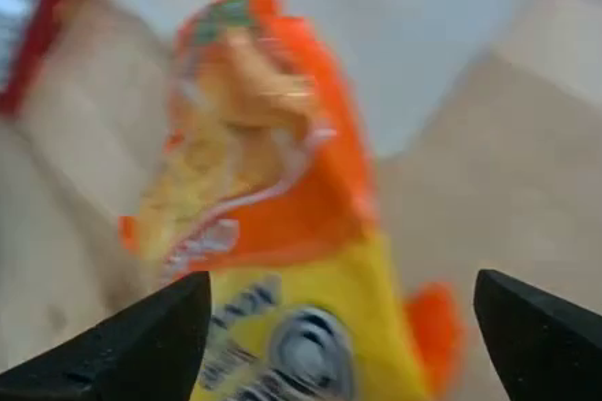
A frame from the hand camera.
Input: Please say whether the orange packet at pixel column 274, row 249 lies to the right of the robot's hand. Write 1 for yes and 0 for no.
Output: 0
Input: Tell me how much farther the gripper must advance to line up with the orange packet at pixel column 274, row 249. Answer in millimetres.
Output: approximately 8 millimetres
